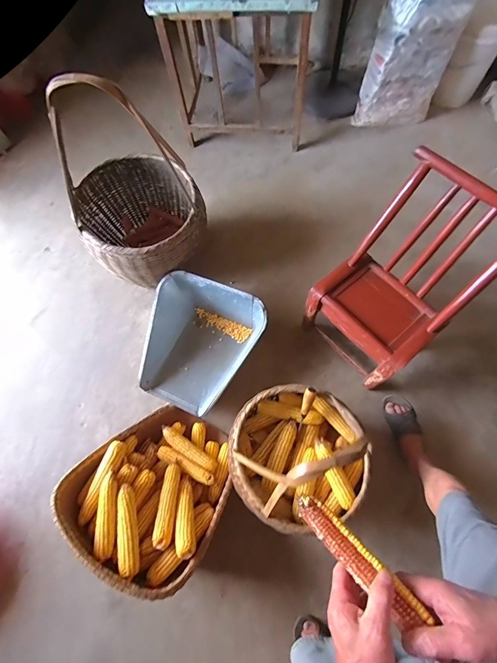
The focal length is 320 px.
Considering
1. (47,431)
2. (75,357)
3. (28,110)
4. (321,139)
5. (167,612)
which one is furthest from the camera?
(28,110)

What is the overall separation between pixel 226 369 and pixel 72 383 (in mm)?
634

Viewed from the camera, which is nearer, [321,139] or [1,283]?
[1,283]

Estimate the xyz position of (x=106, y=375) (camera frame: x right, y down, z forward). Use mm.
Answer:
(-575, 180, 1291)

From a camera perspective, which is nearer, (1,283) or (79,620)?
(79,620)

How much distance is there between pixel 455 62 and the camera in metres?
1.681

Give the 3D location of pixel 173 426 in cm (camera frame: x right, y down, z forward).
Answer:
(-26.1, 33.3, 110.9)

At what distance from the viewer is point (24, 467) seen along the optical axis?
1.146 m

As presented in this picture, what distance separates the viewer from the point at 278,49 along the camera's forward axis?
192.0 cm

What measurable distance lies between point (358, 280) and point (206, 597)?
3.733 ft

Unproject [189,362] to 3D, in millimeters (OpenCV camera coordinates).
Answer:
(-234, 124, 1260)

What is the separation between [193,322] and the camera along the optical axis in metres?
1.337

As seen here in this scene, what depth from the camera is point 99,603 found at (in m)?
1.007

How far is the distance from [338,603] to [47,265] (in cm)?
166.9

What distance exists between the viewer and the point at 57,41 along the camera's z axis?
6.201ft

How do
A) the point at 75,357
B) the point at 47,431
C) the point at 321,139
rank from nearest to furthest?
1. the point at 47,431
2. the point at 75,357
3. the point at 321,139

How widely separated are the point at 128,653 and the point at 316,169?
209.0cm

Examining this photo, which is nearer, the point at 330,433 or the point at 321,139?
the point at 330,433

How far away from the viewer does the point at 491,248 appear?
1.465m

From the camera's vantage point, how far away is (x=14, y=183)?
1.686 m

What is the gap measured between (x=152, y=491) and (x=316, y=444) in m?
0.545

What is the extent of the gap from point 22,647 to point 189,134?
2213 millimetres

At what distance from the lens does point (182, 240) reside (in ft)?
3.679
